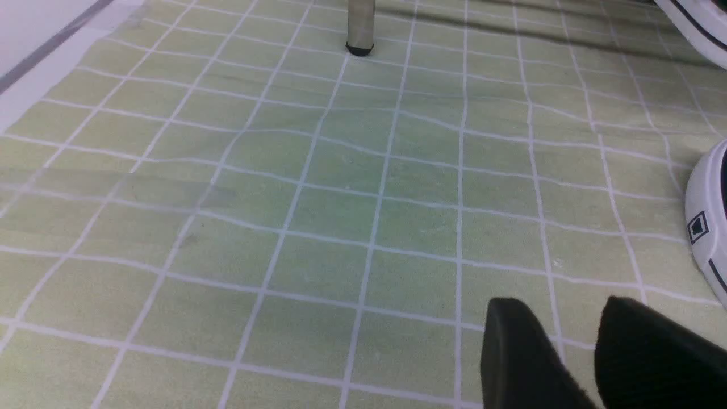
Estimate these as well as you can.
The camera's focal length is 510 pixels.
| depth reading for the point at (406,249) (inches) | 11.3 |
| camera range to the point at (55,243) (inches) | 10.6 |
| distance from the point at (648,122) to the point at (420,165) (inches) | 8.1 |
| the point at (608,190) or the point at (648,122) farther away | point at (648,122) |
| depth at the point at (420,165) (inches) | 13.5 |
